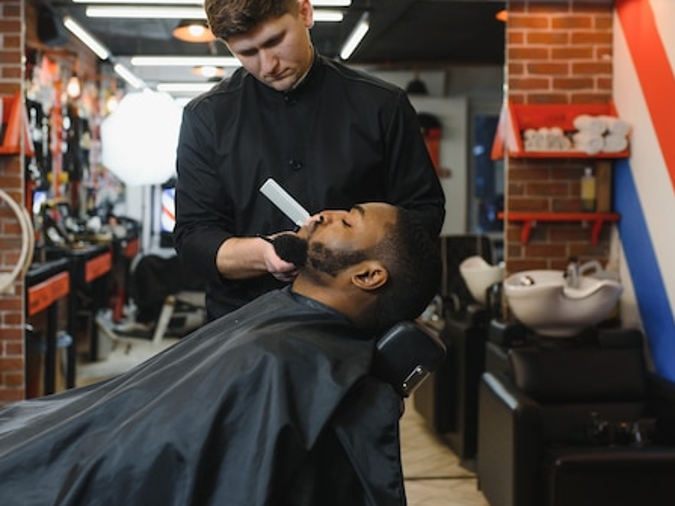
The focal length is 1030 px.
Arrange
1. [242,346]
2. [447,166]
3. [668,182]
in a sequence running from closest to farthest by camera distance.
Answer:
[242,346] → [668,182] → [447,166]

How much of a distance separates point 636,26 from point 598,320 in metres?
1.21

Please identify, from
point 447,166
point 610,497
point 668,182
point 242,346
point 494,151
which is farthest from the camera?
point 447,166

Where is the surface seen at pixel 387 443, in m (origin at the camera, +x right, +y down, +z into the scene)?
(0.06, 0.25, 1.35)

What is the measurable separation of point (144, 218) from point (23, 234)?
16.2ft

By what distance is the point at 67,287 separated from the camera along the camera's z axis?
5.34m

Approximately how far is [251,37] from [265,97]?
0.72 feet

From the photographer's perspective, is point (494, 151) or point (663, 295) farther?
point (494, 151)

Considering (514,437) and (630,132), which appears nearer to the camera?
(514,437)

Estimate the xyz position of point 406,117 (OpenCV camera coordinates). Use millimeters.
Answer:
(129, -253, 1932)

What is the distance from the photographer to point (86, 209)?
7.87 metres

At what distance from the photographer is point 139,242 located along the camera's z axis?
29.3 feet

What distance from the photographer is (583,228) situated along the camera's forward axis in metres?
4.39

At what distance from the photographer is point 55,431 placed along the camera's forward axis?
1384 mm

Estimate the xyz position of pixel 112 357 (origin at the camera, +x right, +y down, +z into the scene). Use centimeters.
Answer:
(-153, 71, 698)

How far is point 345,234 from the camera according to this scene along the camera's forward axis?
59.1 inches

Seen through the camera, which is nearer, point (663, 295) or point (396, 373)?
point (396, 373)

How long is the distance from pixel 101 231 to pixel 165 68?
1.93 m

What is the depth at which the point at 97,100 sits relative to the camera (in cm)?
843

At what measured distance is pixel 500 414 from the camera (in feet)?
11.1

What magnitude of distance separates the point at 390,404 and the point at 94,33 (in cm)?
693

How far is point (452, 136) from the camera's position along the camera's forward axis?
959cm

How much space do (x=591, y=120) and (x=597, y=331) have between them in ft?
3.01
